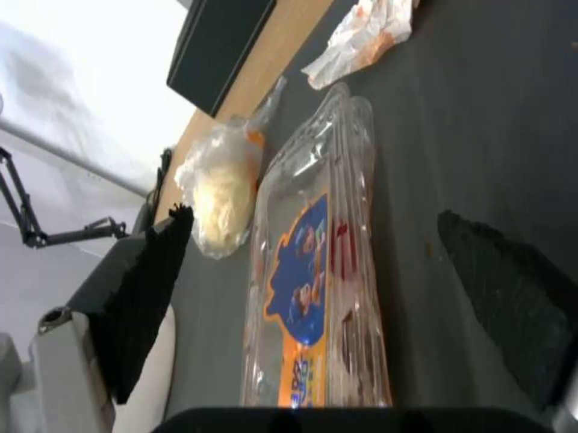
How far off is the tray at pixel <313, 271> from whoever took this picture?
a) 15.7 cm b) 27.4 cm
a

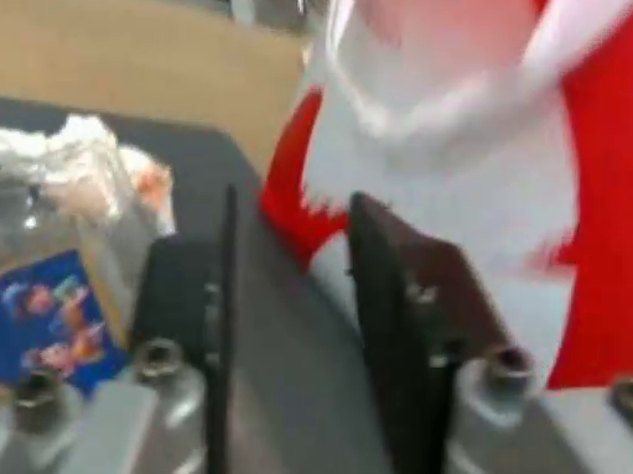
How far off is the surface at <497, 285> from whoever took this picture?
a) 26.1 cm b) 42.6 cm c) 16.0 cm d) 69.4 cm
a

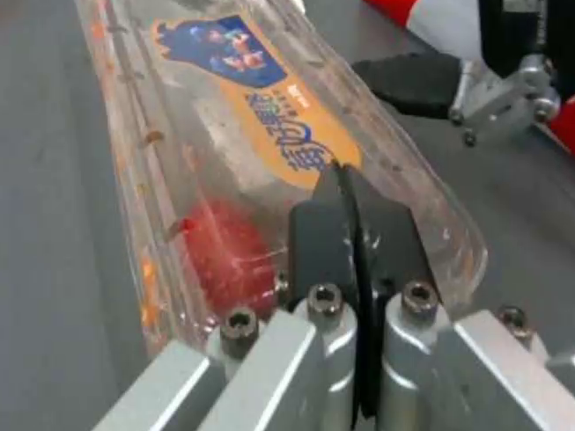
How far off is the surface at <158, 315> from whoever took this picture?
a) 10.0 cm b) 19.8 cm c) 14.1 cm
c

